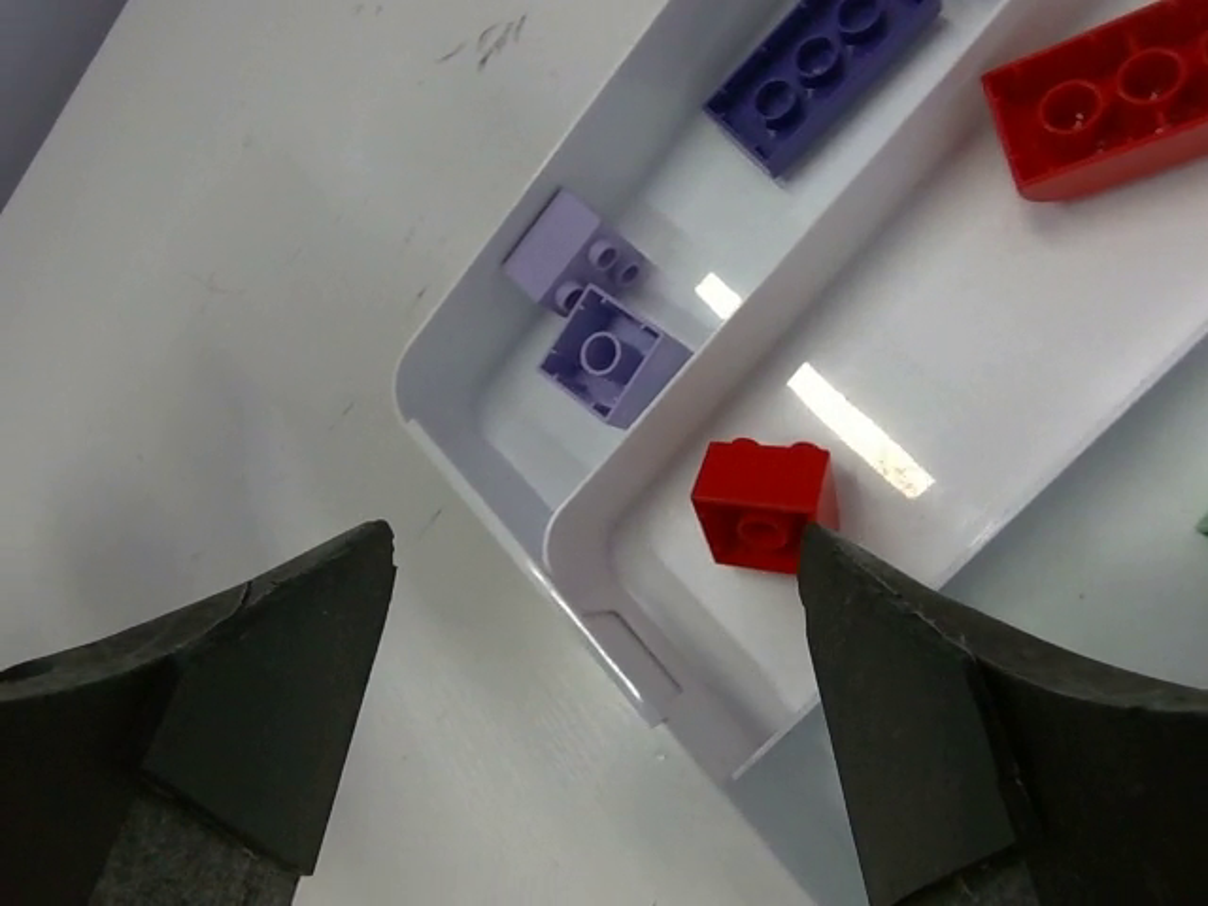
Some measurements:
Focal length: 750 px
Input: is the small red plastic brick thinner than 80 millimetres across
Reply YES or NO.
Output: YES.
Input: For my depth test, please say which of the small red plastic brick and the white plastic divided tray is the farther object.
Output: The white plastic divided tray.
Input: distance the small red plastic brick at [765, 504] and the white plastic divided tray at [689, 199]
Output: 112 millimetres.
